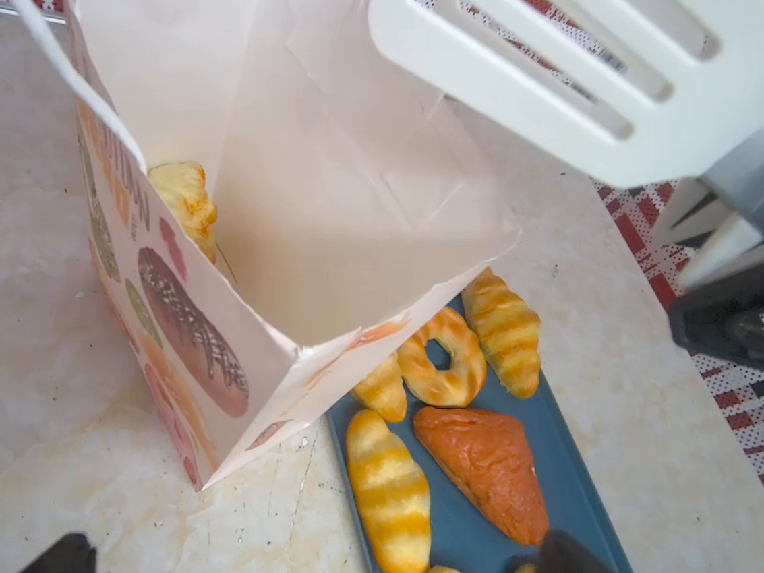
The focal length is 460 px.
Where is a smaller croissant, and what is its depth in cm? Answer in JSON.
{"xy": [504, 320], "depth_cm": 47.6}
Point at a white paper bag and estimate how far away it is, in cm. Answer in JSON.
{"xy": [226, 50], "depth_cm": 27.6}
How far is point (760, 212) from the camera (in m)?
0.108
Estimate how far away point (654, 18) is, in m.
0.092
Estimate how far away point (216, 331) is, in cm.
15.6
